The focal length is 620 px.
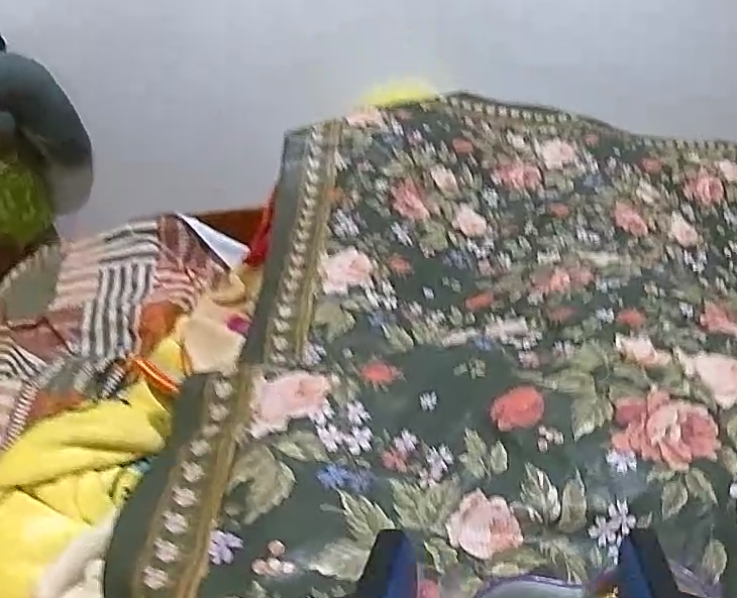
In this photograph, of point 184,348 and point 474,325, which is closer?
point 474,325

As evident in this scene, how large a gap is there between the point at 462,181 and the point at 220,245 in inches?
17.47

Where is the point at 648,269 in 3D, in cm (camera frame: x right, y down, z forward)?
(25.1, -3.2, 52.3)

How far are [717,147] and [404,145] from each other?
490mm

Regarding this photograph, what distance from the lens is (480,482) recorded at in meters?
0.29

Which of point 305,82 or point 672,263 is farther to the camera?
point 305,82

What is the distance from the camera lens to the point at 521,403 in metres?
0.31

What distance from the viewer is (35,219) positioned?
59.61 inches

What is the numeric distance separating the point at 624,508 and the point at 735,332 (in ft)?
0.85

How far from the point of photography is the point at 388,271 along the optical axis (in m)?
0.59

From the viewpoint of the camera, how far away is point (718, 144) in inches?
32.90

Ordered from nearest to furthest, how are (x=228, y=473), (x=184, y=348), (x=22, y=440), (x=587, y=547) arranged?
(x=587, y=547) → (x=228, y=473) → (x=22, y=440) → (x=184, y=348)

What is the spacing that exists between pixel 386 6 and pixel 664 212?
0.97 meters

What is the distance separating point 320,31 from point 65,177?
0.81m

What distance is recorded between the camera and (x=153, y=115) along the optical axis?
1.53 meters

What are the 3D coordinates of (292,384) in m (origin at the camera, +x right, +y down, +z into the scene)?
(-0.046, 0.049, 0.363)

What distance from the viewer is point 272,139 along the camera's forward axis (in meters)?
1.56

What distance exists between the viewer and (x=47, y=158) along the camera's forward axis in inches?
60.07

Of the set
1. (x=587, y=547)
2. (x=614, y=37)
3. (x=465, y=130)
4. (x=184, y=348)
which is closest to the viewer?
(x=587, y=547)

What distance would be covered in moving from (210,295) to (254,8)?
3.349 feet

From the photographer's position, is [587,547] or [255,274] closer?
[587,547]

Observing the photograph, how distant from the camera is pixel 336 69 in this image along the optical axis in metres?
1.47

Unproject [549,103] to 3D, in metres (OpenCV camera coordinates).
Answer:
(0.432, -0.506, 1.471)
